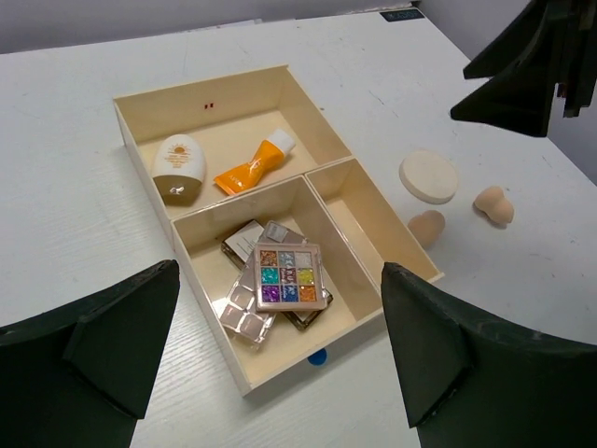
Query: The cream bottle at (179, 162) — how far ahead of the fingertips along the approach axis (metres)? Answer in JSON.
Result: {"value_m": 0.244}
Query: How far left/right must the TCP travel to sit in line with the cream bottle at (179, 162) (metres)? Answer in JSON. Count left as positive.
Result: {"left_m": 0.126}
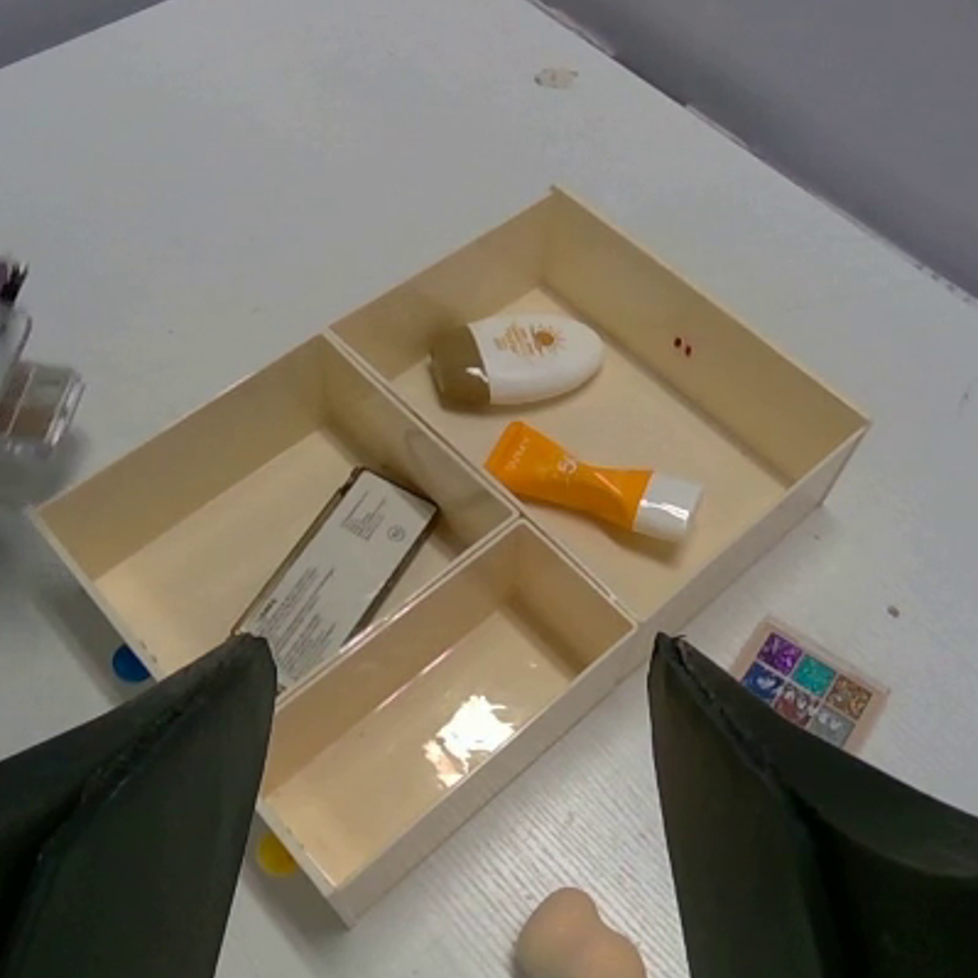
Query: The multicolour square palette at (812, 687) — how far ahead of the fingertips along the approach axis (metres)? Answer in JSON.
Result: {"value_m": 0.164}
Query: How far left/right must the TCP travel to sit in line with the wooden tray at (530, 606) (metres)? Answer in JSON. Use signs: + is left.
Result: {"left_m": -0.020}
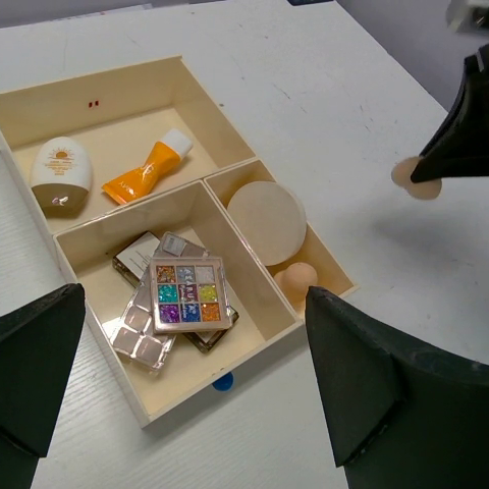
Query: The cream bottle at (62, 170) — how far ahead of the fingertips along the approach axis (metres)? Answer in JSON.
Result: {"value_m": 0.238}
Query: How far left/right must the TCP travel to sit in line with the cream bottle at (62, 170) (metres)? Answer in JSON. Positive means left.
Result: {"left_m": 0.145}
